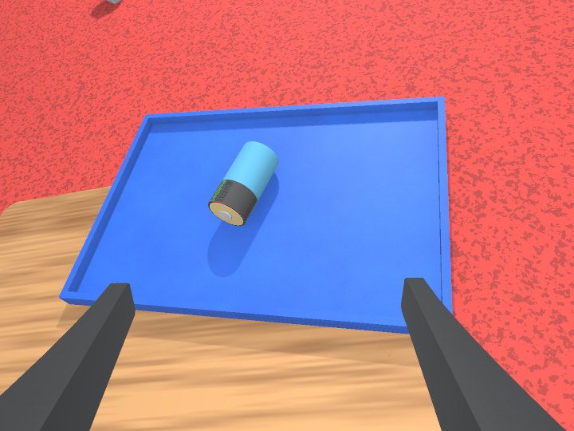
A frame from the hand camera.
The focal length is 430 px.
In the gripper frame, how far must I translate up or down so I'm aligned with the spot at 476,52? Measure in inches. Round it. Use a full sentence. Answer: Relative to where the jaws point in the wrist view, the spot at 476,52 is 2 inches up.
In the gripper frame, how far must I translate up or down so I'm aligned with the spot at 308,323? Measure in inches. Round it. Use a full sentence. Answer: Relative to where the jaws point in the wrist view, the spot at 308,323 is 3 inches down.
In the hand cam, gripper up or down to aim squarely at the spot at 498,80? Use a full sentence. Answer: In this camera frame, the fingers aim at the spot at 498,80 once they move up.
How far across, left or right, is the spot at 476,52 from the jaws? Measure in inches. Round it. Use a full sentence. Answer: The left-right offset of the spot at 476,52 with respect to the end effector is 6 inches right.
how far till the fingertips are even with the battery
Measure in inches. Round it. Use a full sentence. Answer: The along-axis distance from the fingertips to the battery works out to 5 inches.
